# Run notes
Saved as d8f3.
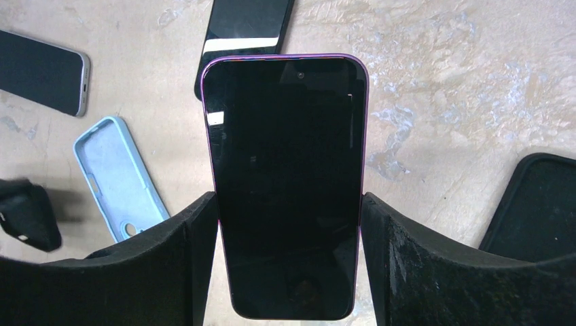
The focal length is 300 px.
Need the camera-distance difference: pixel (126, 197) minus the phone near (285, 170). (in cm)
Approximately 18.8 centimeters.

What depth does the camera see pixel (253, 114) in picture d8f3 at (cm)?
Approximately 12.7 centimeters.

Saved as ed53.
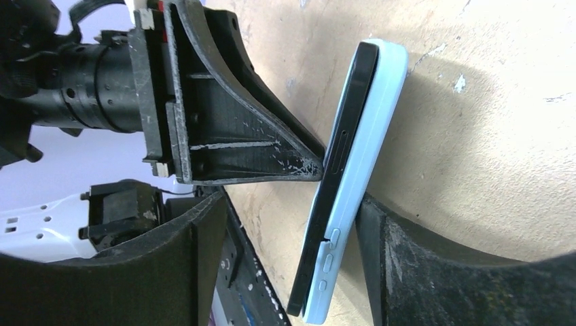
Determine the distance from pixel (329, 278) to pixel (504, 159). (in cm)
Approximately 9.1 centimeters.

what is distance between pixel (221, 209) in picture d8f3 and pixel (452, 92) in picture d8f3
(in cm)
Approximately 18.4 centimeters.

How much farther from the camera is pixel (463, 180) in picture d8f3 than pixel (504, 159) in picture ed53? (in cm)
10.4 centimeters.

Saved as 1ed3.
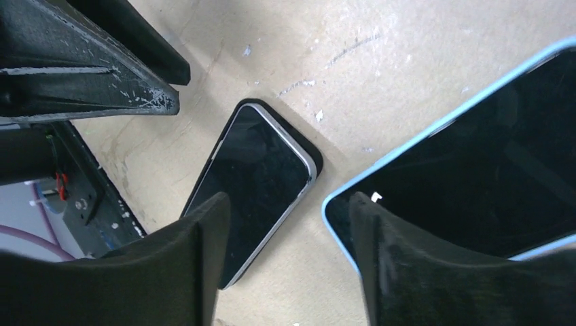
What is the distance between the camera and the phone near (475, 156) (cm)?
Approximately 13.9 centimeters.

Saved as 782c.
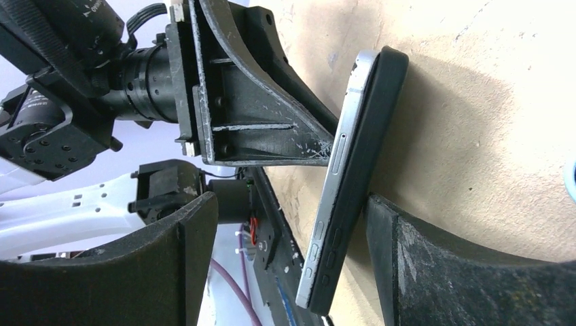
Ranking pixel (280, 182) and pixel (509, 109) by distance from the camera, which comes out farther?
Pixel (280, 182).

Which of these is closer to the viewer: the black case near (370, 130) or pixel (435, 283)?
Pixel (435, 283).

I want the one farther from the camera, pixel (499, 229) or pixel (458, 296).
Pixel (499, 229).

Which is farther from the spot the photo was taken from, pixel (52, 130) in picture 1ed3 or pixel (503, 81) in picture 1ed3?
Pixel (52, 130) in picture 1ed3.

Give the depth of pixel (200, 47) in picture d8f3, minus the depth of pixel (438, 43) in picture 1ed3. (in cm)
12.7 centimeters.

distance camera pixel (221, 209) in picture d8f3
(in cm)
Approximately 14.4 centimeters.

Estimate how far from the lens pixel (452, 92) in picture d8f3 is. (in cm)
Approximately 21.4 centimeters.

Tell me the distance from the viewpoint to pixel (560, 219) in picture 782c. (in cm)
Approximately 10.2 centimeters.

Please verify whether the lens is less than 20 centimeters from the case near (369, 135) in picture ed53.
Yep.

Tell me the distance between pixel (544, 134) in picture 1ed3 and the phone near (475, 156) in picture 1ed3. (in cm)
Approximately 2.7 centimeters.

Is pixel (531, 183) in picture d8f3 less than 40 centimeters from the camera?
Yep.

